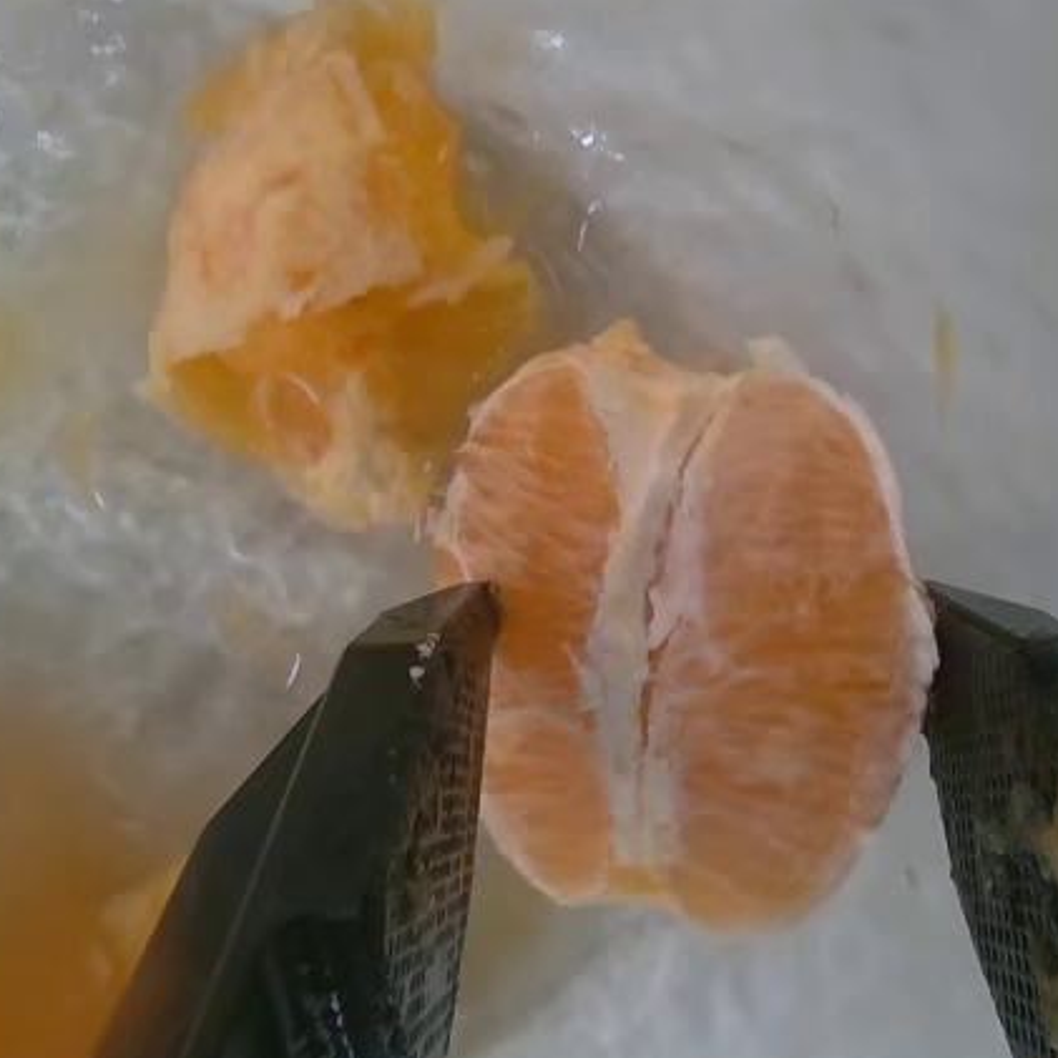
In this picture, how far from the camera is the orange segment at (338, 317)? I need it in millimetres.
102 mm or so.
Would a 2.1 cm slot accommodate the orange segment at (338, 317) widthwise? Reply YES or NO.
NO
